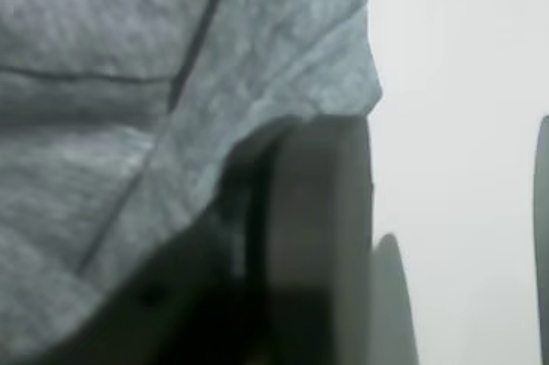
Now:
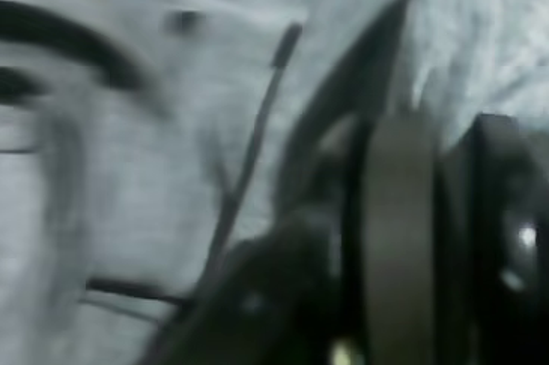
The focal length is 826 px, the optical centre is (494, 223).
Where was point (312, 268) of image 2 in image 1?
on the gripper
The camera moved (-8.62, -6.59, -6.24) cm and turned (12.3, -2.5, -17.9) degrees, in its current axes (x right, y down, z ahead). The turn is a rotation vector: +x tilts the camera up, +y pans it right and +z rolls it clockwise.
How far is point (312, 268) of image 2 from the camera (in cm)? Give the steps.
In image 1: it moves with the camera, so can't triangulate
Depth by eye ≈ 8.8 cm
